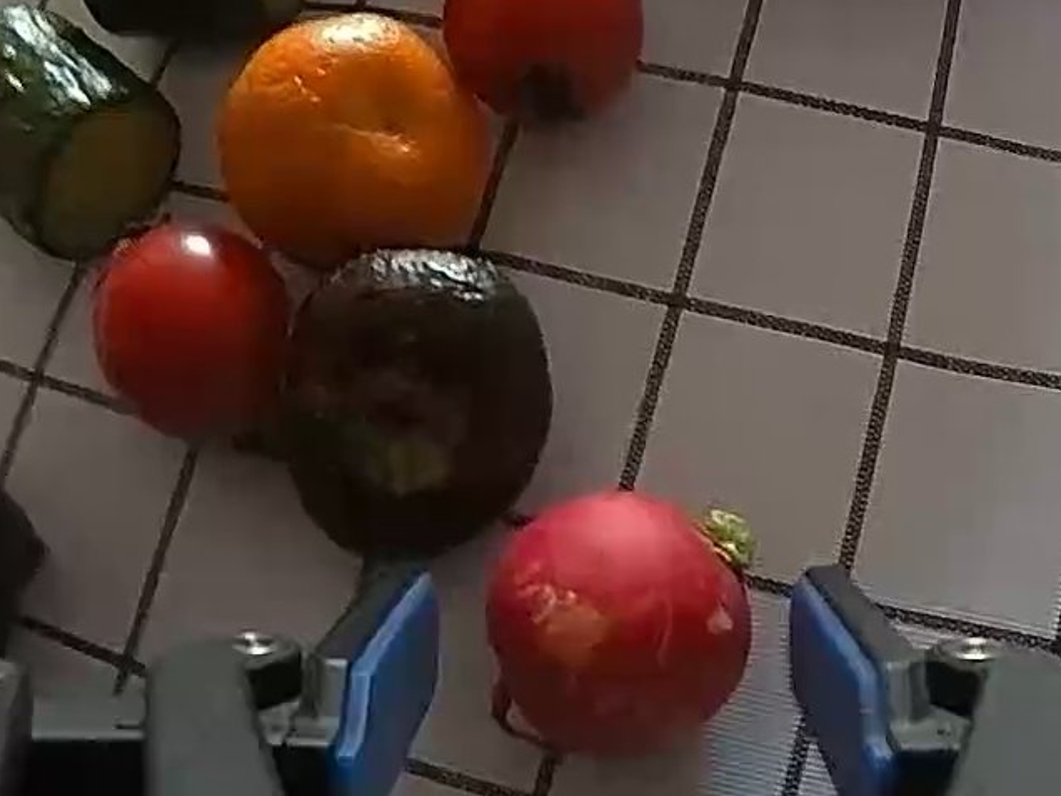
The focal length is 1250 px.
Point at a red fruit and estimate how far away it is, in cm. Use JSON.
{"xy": [614, 606], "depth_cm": 15.3}
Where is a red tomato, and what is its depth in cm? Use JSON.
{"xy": [541, 4], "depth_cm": 19.1}
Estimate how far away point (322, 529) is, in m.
0.18
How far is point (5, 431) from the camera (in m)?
0.20
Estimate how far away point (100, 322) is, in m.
0.18
